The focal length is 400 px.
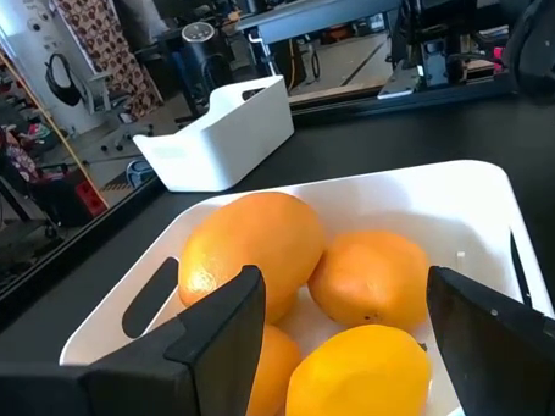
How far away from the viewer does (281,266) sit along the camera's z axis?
20.4 cm

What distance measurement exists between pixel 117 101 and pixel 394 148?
4758 millimetres

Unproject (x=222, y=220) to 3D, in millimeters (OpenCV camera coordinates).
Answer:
(-28, 6, 212)

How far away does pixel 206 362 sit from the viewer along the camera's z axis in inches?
2.52

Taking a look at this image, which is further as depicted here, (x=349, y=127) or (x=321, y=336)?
(x=349, y=127)

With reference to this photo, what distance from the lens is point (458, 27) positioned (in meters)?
0.469

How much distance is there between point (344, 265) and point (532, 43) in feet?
0.737

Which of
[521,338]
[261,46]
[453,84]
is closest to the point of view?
[521,338]

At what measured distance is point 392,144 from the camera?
443mm

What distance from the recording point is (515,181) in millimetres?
306

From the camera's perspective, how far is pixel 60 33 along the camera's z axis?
13.939 feet

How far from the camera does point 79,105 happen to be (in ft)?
13.945

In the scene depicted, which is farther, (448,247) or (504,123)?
(504,123)

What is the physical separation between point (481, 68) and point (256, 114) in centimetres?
30.7

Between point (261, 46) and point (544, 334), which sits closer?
point (544, 334)

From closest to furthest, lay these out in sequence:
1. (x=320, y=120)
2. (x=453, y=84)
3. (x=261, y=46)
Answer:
(x=453, y=84) → (x=320, y=120) → (x=261, y=46)

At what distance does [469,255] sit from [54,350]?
31.9 centimetres

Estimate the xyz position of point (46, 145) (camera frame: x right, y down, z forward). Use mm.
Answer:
(-2041, -553, 3691)

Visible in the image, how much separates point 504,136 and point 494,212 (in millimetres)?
235

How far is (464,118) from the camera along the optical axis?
440 millimetres

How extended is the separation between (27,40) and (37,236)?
2260mm

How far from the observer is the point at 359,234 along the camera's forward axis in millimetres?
224

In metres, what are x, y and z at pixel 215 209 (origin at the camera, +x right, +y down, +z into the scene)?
(-0.039, 0.001, 0.256)
